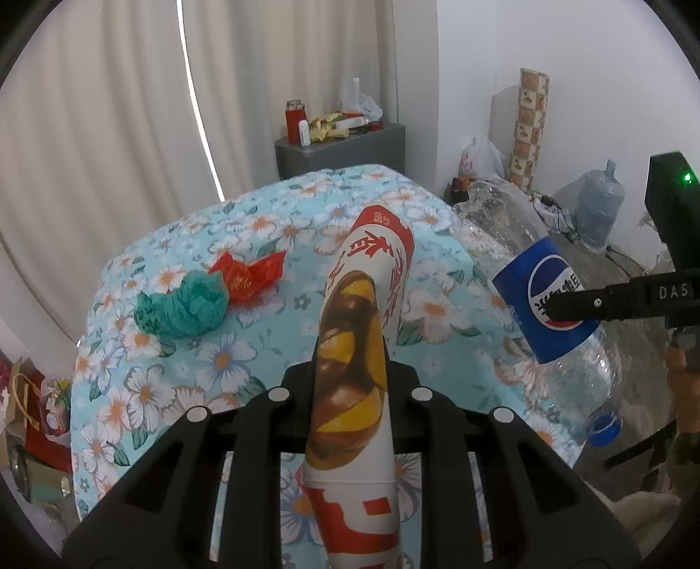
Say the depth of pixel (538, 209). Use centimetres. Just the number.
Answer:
109.8
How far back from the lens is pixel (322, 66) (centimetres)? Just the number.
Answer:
100.6
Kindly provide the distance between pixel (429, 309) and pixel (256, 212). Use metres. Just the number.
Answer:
0.312
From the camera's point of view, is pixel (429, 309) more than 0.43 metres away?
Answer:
Nope.
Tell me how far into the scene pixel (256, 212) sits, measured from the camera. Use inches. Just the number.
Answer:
16.0
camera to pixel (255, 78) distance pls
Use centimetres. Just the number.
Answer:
77.8
